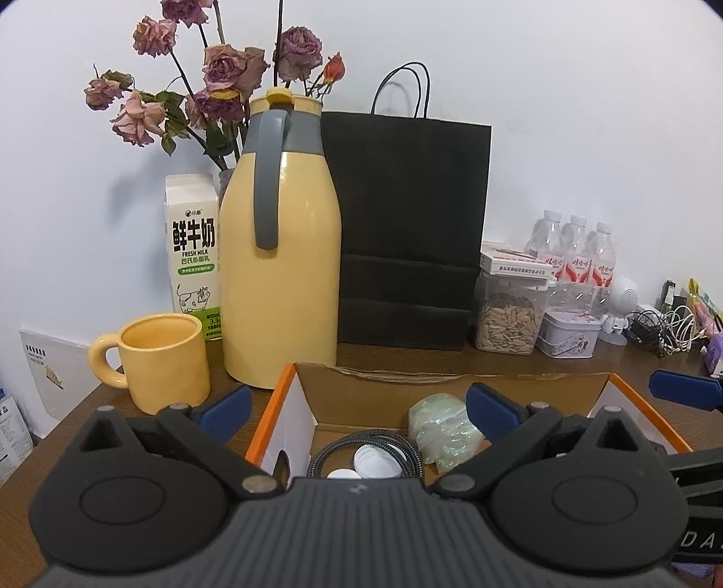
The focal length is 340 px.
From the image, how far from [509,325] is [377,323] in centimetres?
19.5

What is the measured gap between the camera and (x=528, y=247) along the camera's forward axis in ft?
1.803

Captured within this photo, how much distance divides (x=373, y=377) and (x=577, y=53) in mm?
711

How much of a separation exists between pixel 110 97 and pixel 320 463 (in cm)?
56.3

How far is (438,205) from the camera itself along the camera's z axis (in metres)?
0.434

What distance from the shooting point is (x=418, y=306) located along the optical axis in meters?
0.473

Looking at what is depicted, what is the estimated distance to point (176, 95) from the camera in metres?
0.371

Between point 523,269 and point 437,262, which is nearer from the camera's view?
point 523,269

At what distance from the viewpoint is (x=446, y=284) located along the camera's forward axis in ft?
1.514

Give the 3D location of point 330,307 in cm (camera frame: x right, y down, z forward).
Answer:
(-3.2, 0.5, 37.1)

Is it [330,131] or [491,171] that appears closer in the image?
[330,131]

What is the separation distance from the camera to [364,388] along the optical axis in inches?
11.24

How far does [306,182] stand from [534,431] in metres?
0.298

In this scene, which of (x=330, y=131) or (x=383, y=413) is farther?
(x=330, y=131)

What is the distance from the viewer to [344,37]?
0.448 m

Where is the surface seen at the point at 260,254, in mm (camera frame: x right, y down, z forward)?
(-93, -45, 306)

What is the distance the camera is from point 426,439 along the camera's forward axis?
9.89 inches

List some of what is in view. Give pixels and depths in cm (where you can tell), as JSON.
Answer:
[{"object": "crumpled clear bottle", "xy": [445, 429]}, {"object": "coiled cable", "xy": [406, 446]}, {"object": "open box", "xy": [623, 386], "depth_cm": 25.3}, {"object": "yellow jug", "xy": [281, 271], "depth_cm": 31.6}]
